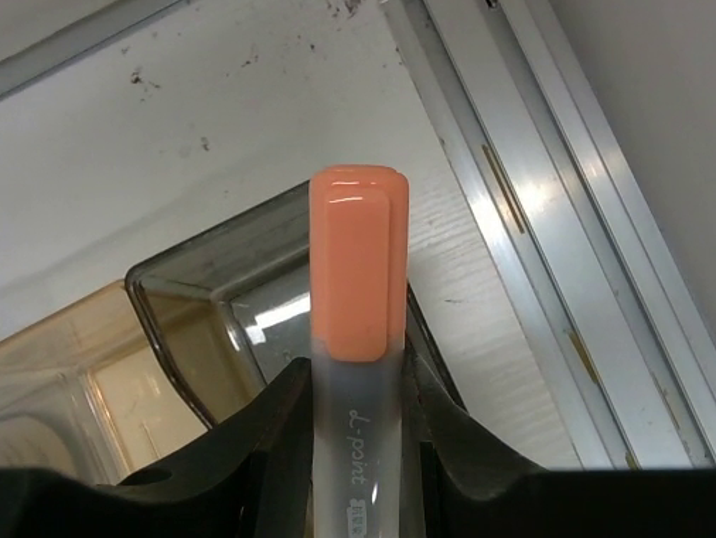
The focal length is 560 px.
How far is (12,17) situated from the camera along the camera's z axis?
0.867 ft

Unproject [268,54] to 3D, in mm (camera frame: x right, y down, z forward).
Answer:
(-40, -95, 253)

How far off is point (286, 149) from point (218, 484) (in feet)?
0.648

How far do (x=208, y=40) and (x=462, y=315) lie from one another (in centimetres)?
16.7

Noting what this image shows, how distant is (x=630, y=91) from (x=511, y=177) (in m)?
0.063

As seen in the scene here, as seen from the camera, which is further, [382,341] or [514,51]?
[514,51]

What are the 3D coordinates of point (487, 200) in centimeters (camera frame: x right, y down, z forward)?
(5.8, -3.0, 24.8)

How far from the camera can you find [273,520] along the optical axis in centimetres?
8.4

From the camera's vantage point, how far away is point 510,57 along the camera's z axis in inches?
10.06

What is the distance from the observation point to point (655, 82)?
0.739 feet

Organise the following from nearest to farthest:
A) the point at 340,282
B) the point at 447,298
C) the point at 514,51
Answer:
1. the point at 340,282
2. the point at 447,298
3. the point at 514,51

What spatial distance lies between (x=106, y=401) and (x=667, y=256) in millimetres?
257

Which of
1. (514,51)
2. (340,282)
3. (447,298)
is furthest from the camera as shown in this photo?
(514,51)

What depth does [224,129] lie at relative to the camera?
0.252 metres

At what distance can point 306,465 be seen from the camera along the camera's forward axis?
4.60 inches

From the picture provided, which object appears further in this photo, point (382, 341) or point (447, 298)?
point (447, 298)

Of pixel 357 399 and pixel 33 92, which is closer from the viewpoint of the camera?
pixel 357 399

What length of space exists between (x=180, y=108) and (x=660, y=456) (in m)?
0.259

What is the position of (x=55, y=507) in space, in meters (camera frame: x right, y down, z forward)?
(-0.019, 0.015, 0.036)

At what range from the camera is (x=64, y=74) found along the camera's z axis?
27.0 centimetres

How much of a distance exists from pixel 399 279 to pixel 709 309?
7.07 inches

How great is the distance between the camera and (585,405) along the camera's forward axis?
0.235 meters

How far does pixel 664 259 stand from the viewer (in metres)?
0.239
